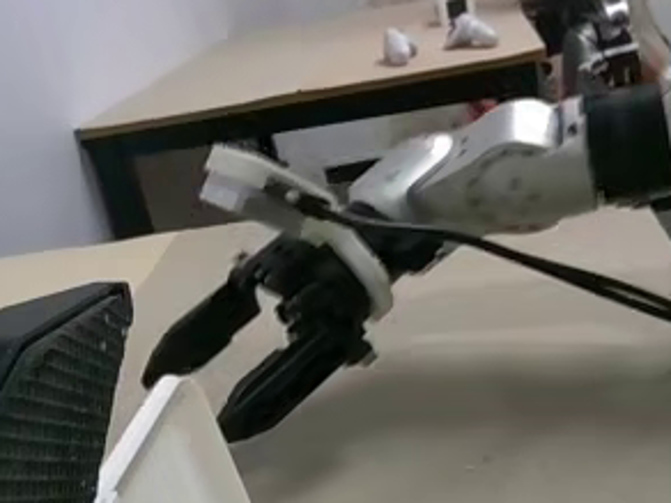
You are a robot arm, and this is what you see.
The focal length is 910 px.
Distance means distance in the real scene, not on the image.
### I'd like to know the distance between the spot at pixel (x=93, y=145) and the spot at pixel (x=178, y=327).
Approximately 35.4 inches.

### Distance of the spot at pixel (x=93, y=145) from the lens?
Approximately 50.0 inches.

### The spot at pixel (x=437, y=228) and the spot at pixel (x=109, y=375): which is further from the camera?
The spot at pixel (x=437, y=228).

### Determine the distance from the spot at pixel (x=109, y=375) to the spot at pixel (x=437, y=228).
Approximately 13.5 inches.

